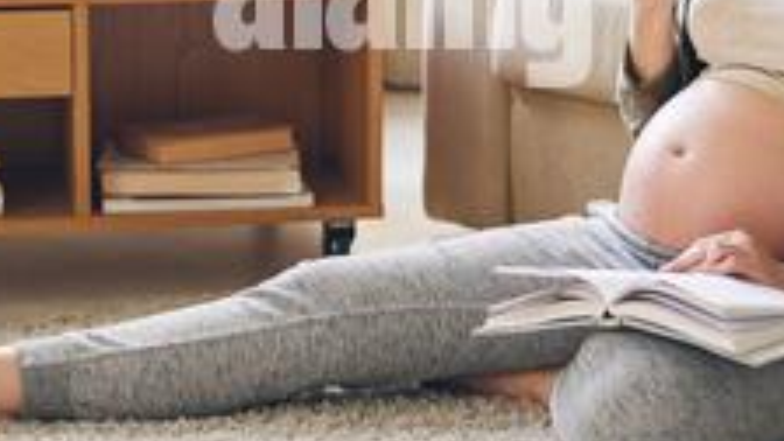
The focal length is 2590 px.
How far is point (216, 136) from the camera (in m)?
3.297
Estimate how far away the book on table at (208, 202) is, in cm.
325.0
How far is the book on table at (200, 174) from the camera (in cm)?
326.0
